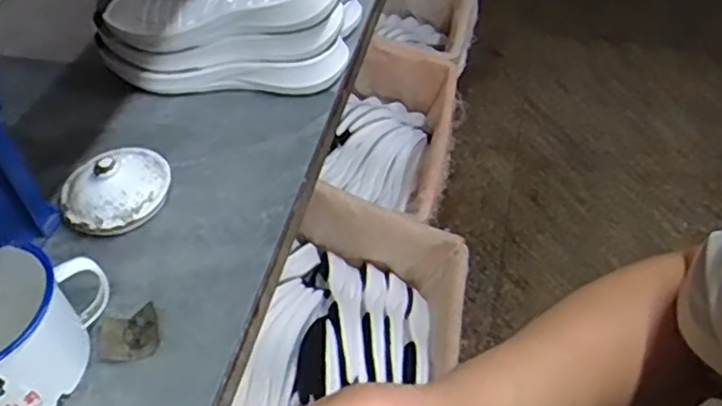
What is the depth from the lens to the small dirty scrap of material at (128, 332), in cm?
52.2
